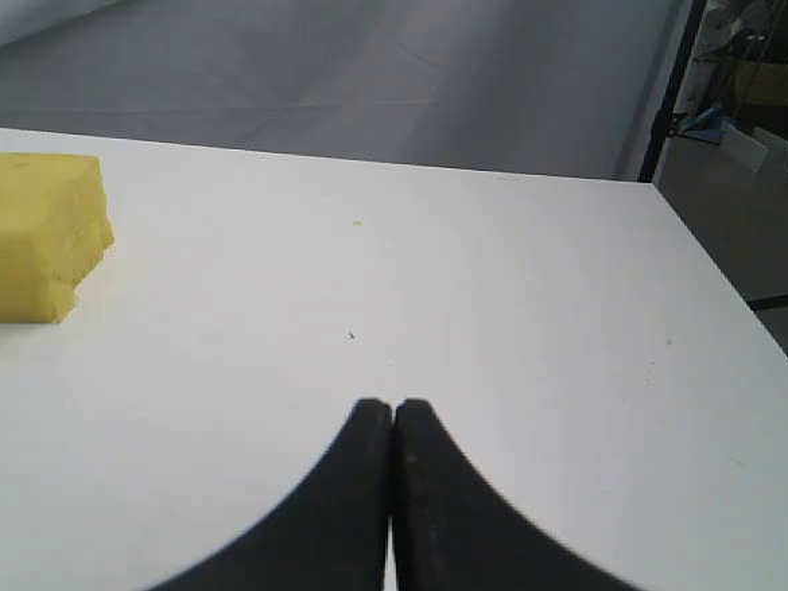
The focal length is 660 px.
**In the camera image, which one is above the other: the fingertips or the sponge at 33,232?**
the sponge at 33,232

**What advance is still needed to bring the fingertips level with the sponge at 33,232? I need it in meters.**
0.275 m

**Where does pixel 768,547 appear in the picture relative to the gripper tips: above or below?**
below

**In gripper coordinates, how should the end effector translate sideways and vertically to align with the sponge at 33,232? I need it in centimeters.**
left by 20.0 cm, down by 2.6 cm

